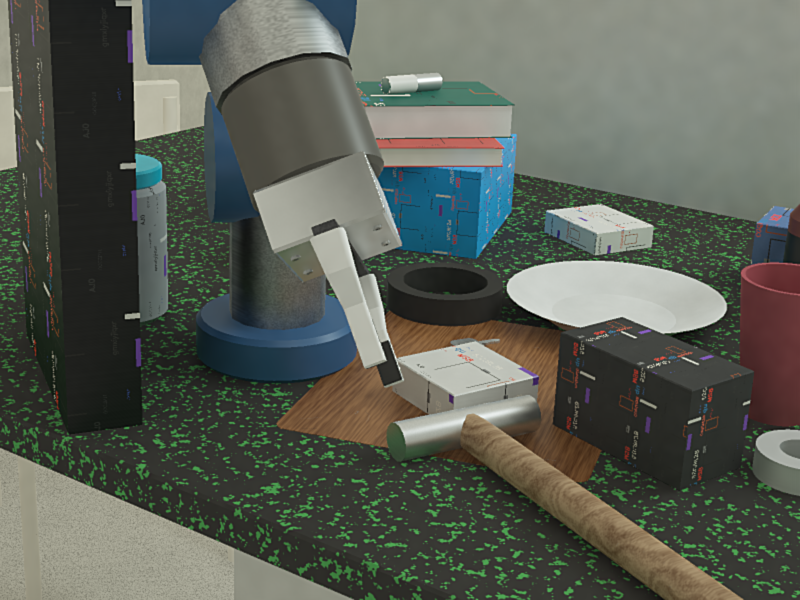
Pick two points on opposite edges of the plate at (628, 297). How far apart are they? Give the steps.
True size ~ 19.0 cm
Opposite edges: (508, 292), (725, 302)
Size in pixels = sqrt((725 - 508)**2 + (302 - 292)**2) = 217 px
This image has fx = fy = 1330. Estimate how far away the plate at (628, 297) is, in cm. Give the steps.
Depth = focal length * true size / size in pixels = 1330 * 19.0 / 217 = 116.5 cm
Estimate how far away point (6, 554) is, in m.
2.534
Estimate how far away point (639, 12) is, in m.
1.516
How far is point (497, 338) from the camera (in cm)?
112.1
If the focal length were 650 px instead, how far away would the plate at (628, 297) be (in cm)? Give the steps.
Depth = focal length * true size / size in pixels = 650 * 19.0 / 217 = 56.9 cm
